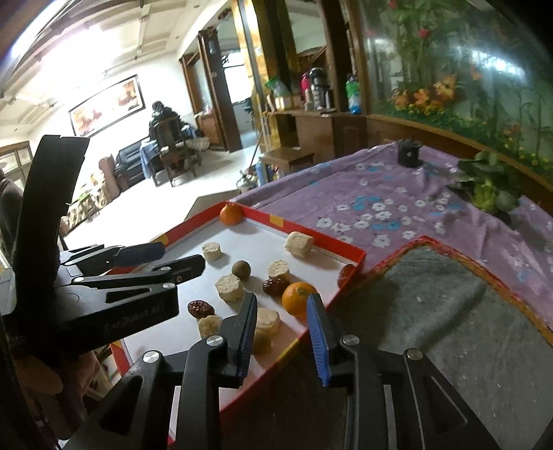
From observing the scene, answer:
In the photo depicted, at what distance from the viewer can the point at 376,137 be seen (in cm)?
123.2

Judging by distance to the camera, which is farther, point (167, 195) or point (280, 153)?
point (167, 195)

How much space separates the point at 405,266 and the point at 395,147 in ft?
1.598

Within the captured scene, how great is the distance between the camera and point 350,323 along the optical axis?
0.183 meters

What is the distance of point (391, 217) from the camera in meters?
0.297

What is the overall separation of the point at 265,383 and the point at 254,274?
0.424 feet

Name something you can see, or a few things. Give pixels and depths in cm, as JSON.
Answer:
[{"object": "grey felt floor", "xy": [449, 311], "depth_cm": 16.0}]

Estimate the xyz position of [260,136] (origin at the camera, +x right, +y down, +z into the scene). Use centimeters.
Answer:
(-19.5, -117.9, 209.0)

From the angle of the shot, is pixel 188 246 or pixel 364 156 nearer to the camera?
pixel 188 246

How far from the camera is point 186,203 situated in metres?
2.205

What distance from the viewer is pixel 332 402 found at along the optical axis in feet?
0.431

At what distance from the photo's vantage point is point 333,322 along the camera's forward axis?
0.292 ft

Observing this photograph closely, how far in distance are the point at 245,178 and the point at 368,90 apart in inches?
54.89

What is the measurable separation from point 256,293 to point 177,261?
3.99 inches

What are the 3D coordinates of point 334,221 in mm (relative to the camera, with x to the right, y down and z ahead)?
(85, -38, 316)

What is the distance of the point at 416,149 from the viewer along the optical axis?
1.310 feet

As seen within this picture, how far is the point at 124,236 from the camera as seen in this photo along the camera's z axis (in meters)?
1.958

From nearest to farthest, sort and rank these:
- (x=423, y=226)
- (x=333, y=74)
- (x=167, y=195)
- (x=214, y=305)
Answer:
(x=214, y=305), (x=423, y=226), (x=333, y=74), (x=167, y=195)
